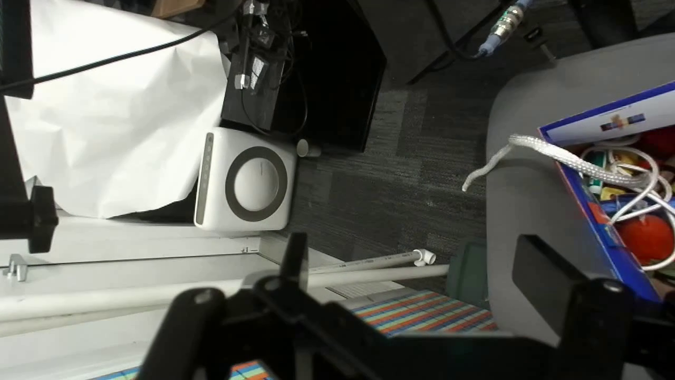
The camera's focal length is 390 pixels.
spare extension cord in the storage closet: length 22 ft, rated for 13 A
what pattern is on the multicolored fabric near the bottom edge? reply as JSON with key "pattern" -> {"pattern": "stripes"}
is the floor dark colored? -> Yes, the floor is dark gray.
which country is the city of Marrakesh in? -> Marrakesh is in Morocco.
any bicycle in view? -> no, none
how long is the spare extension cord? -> 22 ft
If I'm looking through this camera, how far away is point [254, 42] (m)? -> 1.34
What's the distance from my viewpoint to the red ball located at [649, 239] (m)? -> 0.52
